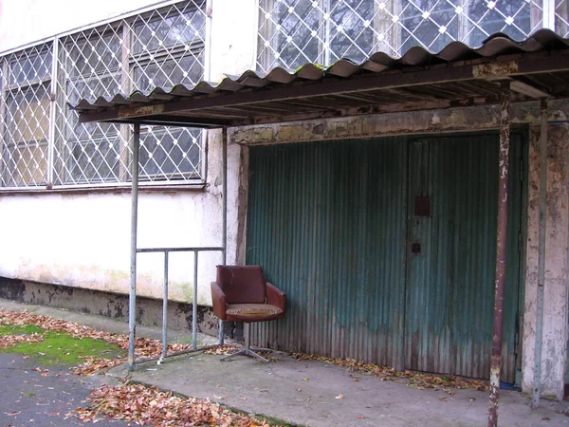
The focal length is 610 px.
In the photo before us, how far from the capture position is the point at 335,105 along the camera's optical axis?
18.4ft

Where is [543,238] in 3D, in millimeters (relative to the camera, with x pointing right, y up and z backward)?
(2047, -198, -4809)

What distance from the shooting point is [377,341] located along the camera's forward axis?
595cm

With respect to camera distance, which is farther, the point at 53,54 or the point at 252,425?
the point at 53,54

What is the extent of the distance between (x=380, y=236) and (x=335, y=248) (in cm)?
53

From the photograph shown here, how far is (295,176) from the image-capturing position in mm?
6578

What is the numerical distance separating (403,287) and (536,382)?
4.79ft

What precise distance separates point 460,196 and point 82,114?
369cm

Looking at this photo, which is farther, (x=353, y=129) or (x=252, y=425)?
(x=353, y=129)

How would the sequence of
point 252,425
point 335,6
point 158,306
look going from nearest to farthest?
point 252,425, point 335,6, point 158,306

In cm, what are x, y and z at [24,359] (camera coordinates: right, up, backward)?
(-283, -158, -663)

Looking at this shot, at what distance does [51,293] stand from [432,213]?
6.25 metres

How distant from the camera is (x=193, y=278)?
6.55m

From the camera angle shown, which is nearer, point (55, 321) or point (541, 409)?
point (541, 409)

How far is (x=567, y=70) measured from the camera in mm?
3543

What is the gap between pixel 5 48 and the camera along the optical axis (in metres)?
10.4

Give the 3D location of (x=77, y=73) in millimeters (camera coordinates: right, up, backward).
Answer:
(-3130, 2113, -9203)

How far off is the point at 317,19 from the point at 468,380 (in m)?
4.03

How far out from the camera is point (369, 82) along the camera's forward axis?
162 inches

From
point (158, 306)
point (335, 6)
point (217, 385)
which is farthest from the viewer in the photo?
point (158, 306)

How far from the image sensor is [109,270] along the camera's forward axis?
8.27 m

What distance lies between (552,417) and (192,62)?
5647 mm

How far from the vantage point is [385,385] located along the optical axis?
5.40 metres
